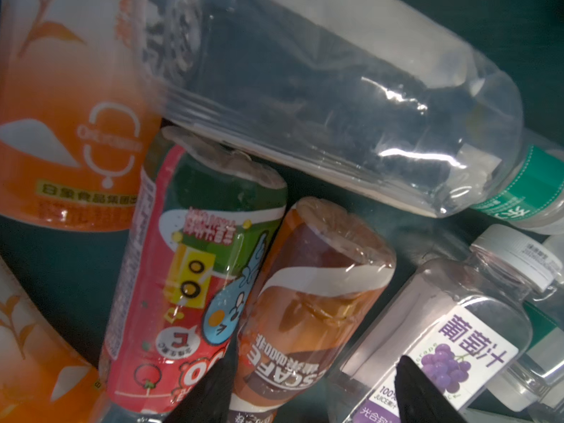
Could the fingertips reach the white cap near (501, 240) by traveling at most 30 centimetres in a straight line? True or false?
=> true
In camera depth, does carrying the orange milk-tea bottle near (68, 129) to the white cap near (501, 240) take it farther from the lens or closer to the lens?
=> farther
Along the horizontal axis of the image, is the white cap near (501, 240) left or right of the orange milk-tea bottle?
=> right
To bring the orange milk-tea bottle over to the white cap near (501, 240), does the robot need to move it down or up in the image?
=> down
